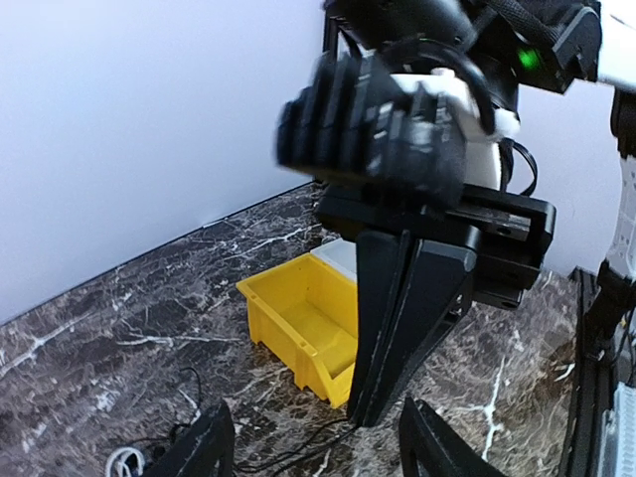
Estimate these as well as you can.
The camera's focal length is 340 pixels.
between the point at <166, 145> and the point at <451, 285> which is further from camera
the point at <166, 145>

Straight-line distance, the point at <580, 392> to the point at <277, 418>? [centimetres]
41.0 centimeters

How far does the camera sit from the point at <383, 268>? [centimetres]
12.5 centimeters

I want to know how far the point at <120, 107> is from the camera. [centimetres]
47.2 centimeters

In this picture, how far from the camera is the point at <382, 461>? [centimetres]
28.7 centimeters

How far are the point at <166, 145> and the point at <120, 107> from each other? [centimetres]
11.9 centimeters

